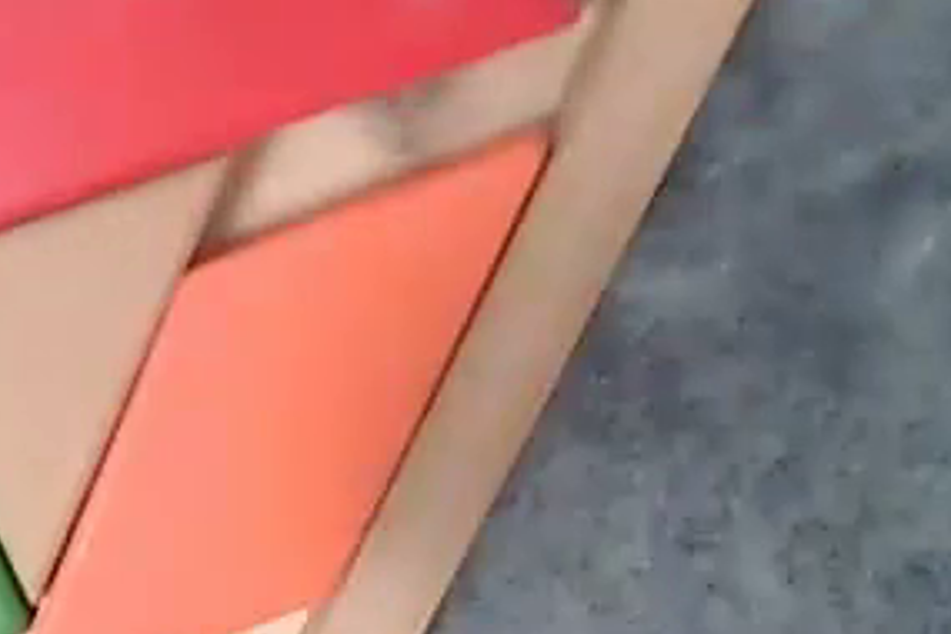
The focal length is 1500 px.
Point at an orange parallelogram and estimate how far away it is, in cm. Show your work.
Pixel: (271, 415)
Edge pixels: (145, 359), (396, 476)
Span in pixels = √((396 − 145)² + (476 − 359)²) = 277 px
Actual span ≈ 2.6 cm
Distance = focal length × actual span ÷ span in pixels = 1500 × 2.6 ÷ 277 = 14.1 cm
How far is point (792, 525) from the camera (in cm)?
15.3
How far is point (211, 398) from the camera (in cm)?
14.0
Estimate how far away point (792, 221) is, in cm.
14.4
